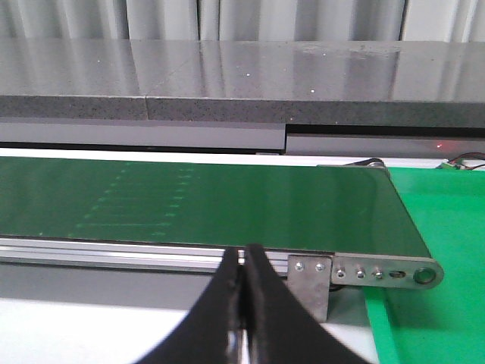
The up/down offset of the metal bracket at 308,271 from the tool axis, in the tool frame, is 10.3 cm down.
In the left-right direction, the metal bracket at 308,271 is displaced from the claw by 5.1 cm to the right.
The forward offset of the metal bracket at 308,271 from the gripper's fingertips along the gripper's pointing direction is 14.7 cm.
